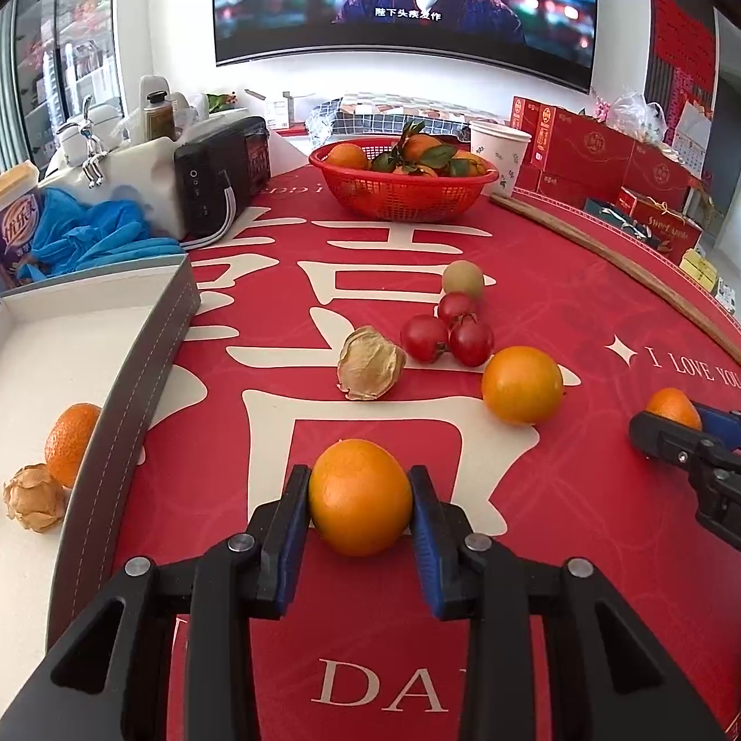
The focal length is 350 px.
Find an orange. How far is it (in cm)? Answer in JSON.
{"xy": [358, 487], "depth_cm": 9.6}
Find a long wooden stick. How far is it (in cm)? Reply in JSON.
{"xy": [510, 204], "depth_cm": 30.4}
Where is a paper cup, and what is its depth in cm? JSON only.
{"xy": [501, 145], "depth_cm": 27.9}
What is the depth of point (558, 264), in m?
0.242
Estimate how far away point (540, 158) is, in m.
1.016
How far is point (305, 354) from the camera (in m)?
0.172
